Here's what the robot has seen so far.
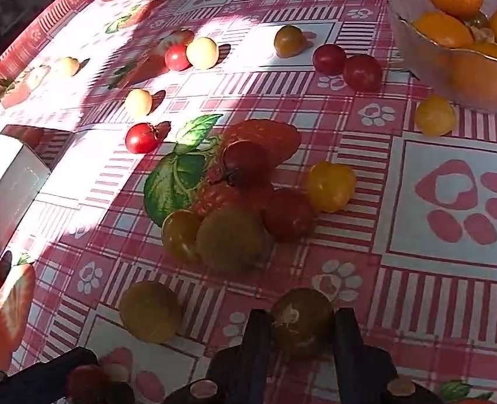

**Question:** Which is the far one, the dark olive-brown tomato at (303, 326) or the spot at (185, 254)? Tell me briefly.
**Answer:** The spot at (185, 254) is further away.

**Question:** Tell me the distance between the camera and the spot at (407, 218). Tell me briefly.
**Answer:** Looks like 0.14 m.

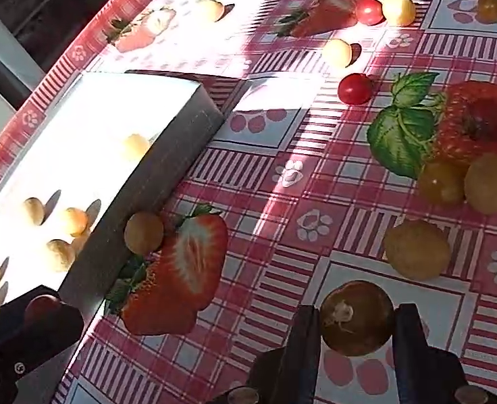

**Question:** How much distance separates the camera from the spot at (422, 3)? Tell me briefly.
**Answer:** Roughly 0.27 m from the viewpoint.

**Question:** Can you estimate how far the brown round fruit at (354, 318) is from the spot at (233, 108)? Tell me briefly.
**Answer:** Roughly 0.21 m in a straight line.

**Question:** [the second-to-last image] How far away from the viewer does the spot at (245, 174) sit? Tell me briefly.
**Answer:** Close to 0.16 m.

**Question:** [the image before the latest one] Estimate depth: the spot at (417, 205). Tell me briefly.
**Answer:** It's about 0.14 m away.

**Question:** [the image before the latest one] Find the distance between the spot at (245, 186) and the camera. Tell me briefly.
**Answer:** It's 0.17 m away.

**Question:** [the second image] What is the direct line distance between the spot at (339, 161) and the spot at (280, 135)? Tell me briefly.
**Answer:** ~0.05 m

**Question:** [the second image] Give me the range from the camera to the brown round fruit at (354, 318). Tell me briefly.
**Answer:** About 0.11 m from the camera.

